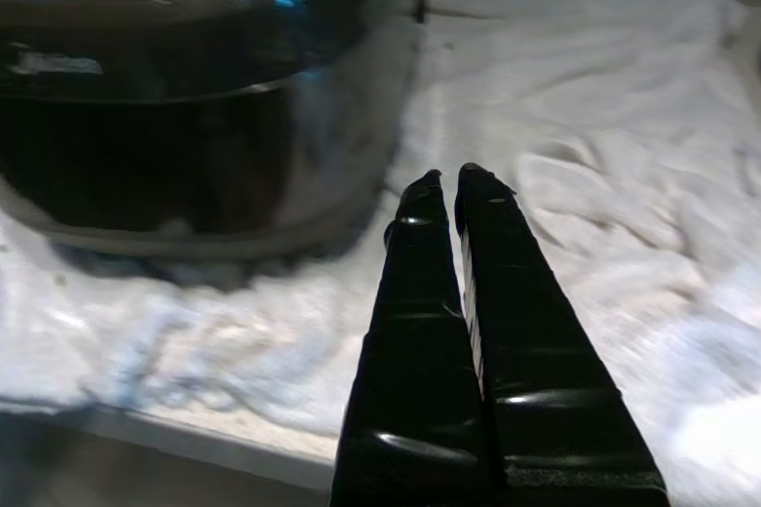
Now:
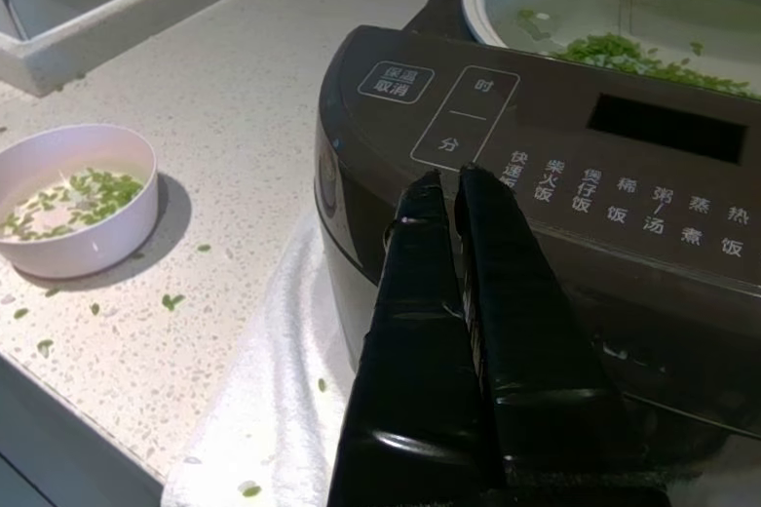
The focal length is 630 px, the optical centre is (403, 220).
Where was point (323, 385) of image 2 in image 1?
[3, 249]
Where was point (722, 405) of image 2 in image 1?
[125, 82]
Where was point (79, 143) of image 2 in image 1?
out of view
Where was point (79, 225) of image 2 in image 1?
out of view
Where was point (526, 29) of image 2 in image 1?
out of view
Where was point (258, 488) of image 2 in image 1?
out of view
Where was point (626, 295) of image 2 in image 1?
[39, 25]
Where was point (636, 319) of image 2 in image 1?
[52, 38]
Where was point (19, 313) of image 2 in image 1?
out of view
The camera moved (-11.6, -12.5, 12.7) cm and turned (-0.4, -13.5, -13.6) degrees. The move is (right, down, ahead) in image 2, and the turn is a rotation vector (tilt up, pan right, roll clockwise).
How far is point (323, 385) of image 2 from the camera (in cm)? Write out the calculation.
In image 1: (3, 249)
Lens distortion: small
Corrected for the turn = (3, 249) rotated by (0.4, 13.5, 13.6) degrees = (190, 173)
Parallax in y = 173 - 385 = -212 px
Pixels from centre = 173 - 220 = -47 px
Depth = (focal length · move down - pixels from centre · move ahead) / parallax = (630 · (-12.5) - (-47) · 12.7) / (-212) = (-7875 - (-596.9)) / (-212) = -7278.1 / (-212) = 34.3 cm
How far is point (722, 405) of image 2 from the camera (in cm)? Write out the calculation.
In image 1: (125, 82)
Lens distortion: small
Corrected for the turn = (125, 82) rotated by (0.4, 13.5, 13.6) degrees = (324, 46)
Parallax in x = 324 - 722 = -398 px
Pixels from centre = 324 - 403 = -79 px
Depth = (focal length · move right - pixels from centre · move ahead) / parallax = (630 · (-11.6) - (-79) · 12.7) / (-398) = (-7308 - (-1003.3)) / (-398) = -6304.7 / (-398) = 15.8 cm
